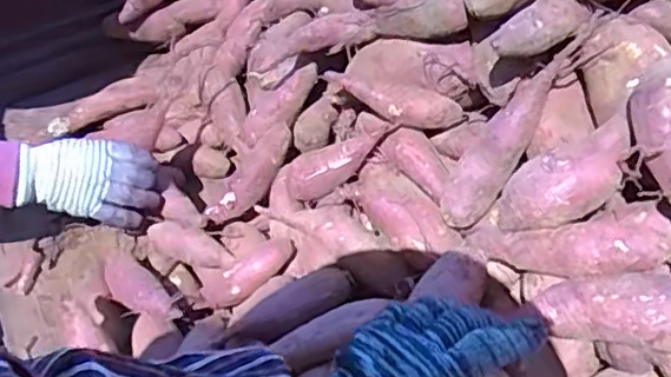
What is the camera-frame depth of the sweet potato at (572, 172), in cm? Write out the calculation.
Opposite edges: (498, 219), (631, 149)
True span across the line of sight: about 12.0 cm
Span in pixels = sqrt((631 - 498)^2 + (219 - 149)^2) = 150 px
Focal length: about 680 px
Depth = focal length * true span / span in pixels = 680 * 12.0 / 150 = 54.4 cm
